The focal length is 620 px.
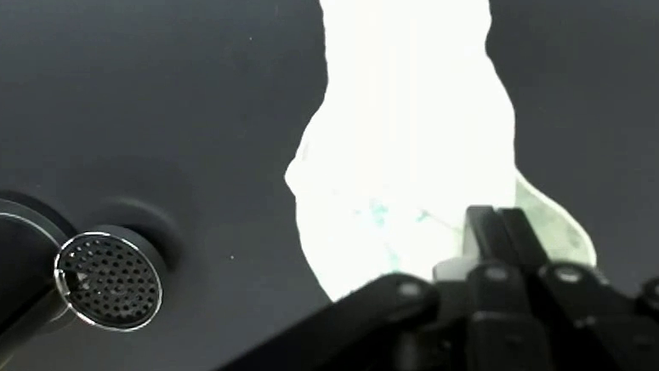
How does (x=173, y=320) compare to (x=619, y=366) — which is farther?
(x=173, y=320)

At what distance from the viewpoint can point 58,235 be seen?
1.759 ft

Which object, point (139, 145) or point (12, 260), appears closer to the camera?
point (139, 145)

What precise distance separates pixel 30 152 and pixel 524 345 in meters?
0.507

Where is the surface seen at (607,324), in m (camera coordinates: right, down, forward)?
(0.046, 0.023, 0.099)

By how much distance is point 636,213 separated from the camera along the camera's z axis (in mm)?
448

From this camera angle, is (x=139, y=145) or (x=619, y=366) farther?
(x=139, y=145)

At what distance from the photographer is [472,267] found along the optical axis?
132 mm

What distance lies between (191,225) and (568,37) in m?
0.325

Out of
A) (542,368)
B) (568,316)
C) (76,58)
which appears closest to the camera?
(542,368)

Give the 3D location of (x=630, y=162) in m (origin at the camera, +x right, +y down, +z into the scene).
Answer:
(0.218, -0.016, 0.435)

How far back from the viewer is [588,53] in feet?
1.350

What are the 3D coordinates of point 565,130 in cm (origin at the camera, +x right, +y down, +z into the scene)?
(16.9, -3.9, 43.5)

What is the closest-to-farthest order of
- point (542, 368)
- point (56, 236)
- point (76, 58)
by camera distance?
point (542, 368)
point (76, 58)
point (56, 236)

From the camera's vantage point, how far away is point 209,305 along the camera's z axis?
55.1 centimetres

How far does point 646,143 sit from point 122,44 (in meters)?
0.387

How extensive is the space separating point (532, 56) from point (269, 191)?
223mm

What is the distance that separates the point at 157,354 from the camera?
1.912ft

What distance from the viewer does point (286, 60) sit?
1.486 feet

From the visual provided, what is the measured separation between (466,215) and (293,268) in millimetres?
371

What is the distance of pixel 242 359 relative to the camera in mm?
101

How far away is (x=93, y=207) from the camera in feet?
1.746

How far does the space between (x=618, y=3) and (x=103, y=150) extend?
39.6 centimetres
